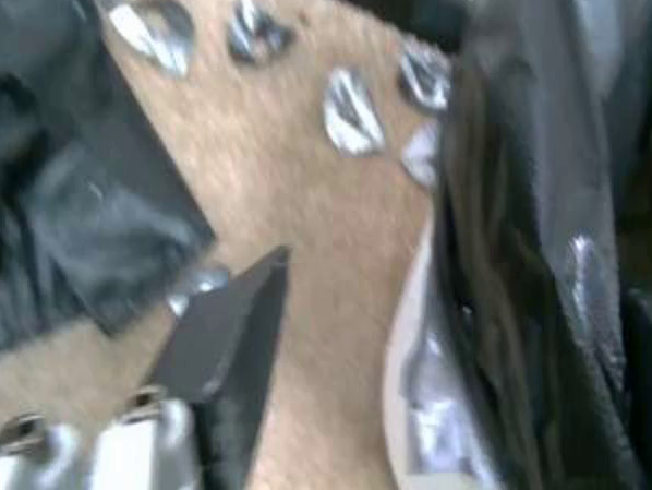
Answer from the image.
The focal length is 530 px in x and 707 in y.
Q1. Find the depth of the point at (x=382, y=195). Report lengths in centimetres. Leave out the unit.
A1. 43.0

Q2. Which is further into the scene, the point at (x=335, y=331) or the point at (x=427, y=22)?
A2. point at (x=427, y=22)

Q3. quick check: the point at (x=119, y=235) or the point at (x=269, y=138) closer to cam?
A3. point at (x=119, y=235)

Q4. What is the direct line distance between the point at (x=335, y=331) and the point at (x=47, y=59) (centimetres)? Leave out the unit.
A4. 23.6

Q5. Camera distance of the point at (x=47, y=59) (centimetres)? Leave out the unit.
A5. 37.7

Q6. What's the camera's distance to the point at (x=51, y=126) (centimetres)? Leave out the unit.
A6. 36.4

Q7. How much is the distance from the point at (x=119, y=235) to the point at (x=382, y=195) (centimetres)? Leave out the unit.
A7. 19.3

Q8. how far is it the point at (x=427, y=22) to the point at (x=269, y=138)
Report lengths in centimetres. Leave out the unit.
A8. 16.4

